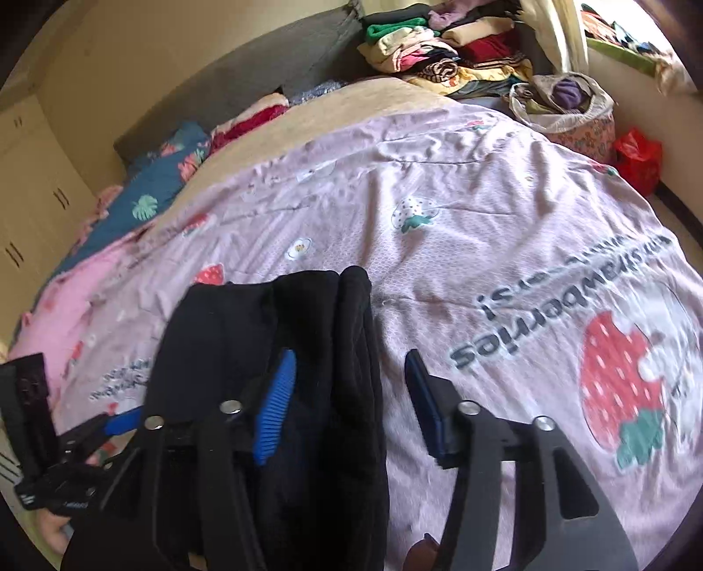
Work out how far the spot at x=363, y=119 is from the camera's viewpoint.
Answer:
627 millimeters
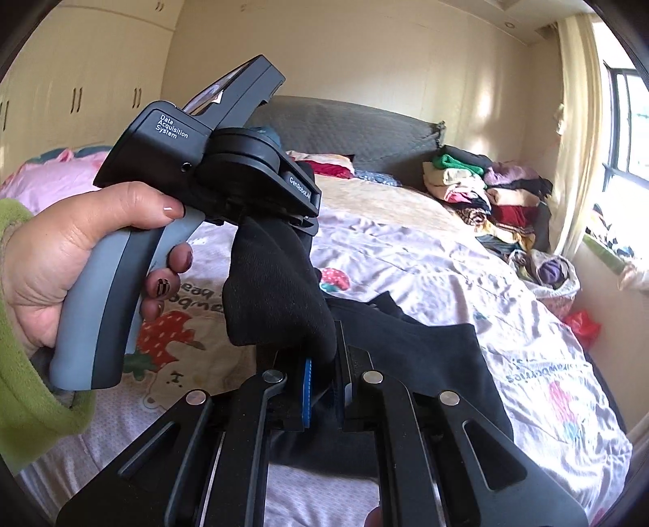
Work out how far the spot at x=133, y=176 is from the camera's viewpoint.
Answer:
77 millimeters
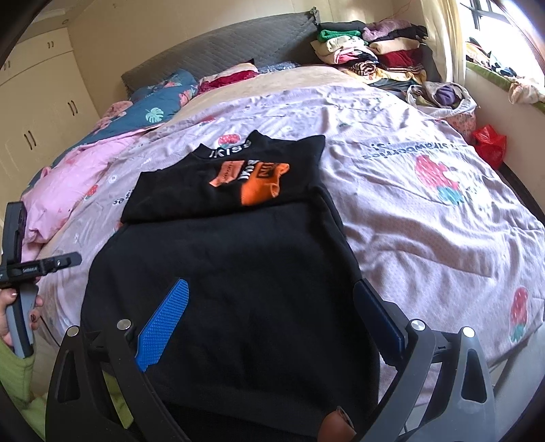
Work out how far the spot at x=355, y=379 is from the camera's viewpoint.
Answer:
127 millimeters
